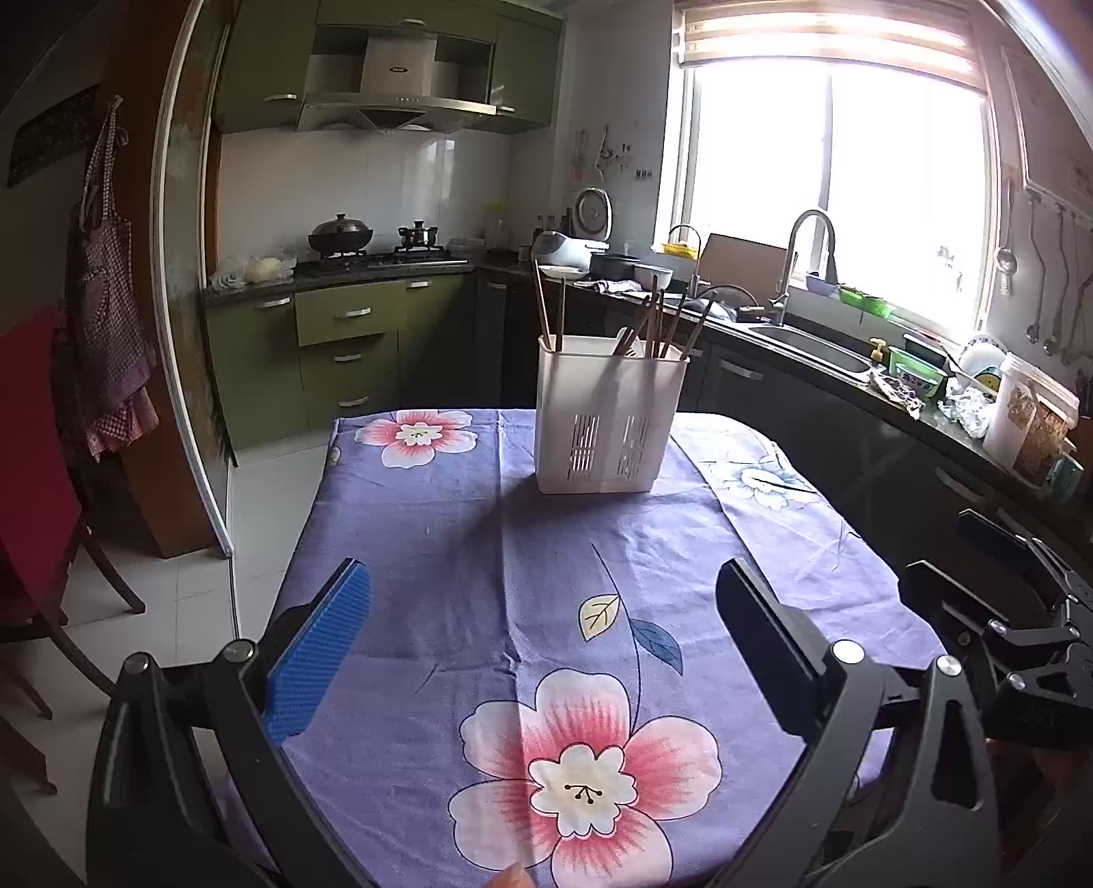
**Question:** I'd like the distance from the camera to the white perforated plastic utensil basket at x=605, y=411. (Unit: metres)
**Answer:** Somewhere near 0.402 metres.

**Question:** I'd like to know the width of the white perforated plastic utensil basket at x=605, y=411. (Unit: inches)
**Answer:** My estimate is 5.4 inches.

